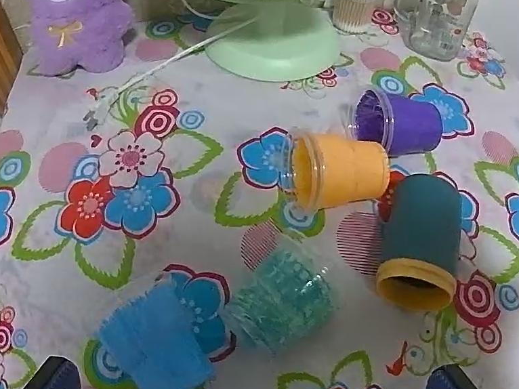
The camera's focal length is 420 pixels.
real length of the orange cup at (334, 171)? 3.5 in
